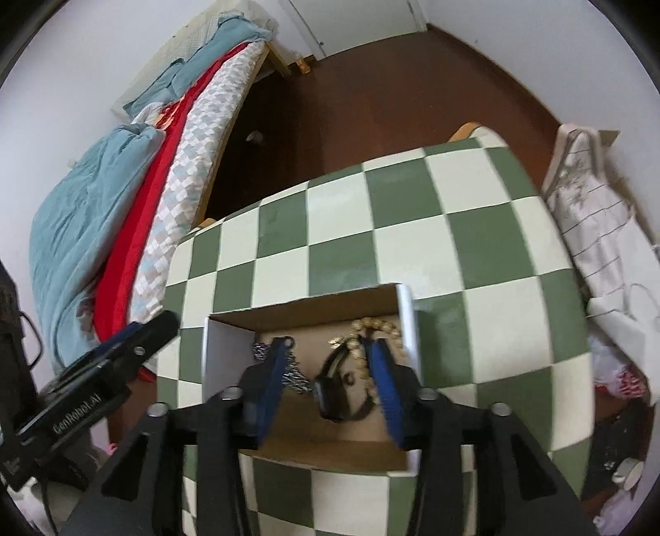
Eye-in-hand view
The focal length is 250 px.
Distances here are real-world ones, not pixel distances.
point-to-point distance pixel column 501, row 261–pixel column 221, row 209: 49.1 inches
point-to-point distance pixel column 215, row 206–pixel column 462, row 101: 51.5 inches
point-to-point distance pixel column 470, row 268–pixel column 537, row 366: 4.3 inches
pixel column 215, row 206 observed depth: 47.8 inches
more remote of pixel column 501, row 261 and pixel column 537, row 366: pixel column 501, row 261
